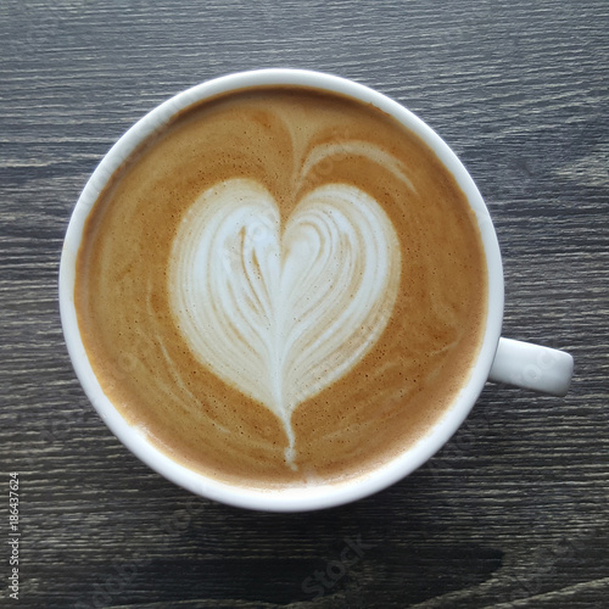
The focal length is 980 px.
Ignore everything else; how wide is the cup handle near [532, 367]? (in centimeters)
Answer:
Roughly 1.1 cm.
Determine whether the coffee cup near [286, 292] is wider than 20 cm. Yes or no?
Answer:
No.
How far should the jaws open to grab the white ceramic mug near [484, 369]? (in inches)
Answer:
4.1 in
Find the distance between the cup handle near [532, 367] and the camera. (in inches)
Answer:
9.4 in or so.
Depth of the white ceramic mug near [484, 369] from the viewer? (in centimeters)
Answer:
Roughly 23.5 cm.
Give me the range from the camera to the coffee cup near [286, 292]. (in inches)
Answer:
The depth is 9.3 in.
